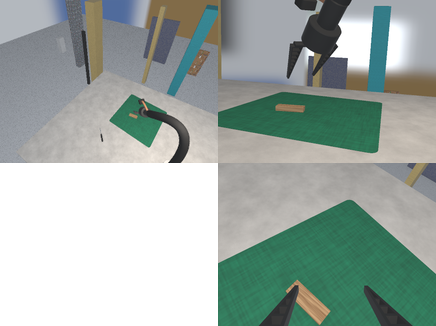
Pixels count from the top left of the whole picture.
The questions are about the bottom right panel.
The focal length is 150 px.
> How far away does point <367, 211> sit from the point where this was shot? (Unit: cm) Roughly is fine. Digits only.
36
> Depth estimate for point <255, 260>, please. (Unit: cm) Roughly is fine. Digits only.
26
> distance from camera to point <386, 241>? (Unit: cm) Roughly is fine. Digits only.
32
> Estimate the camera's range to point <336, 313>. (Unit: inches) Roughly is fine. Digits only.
9
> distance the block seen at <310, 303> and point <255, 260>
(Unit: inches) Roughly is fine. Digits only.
5
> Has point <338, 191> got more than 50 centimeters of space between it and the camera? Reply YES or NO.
NO.
